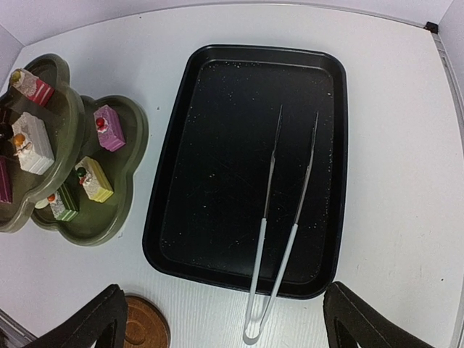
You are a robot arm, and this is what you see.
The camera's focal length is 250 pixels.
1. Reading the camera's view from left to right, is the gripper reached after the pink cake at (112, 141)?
Yes
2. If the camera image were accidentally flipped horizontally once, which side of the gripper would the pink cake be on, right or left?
Right
